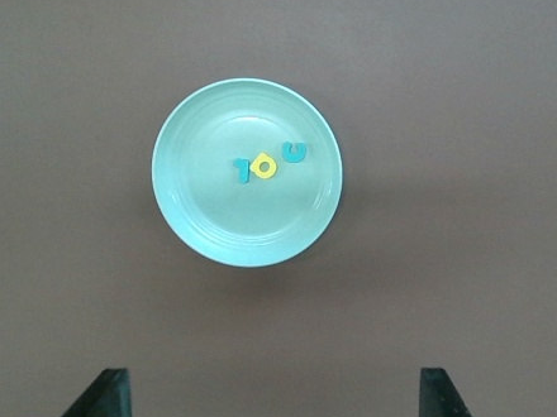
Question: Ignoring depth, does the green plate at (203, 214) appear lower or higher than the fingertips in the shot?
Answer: higher

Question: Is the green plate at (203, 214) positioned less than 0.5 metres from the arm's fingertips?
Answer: yep

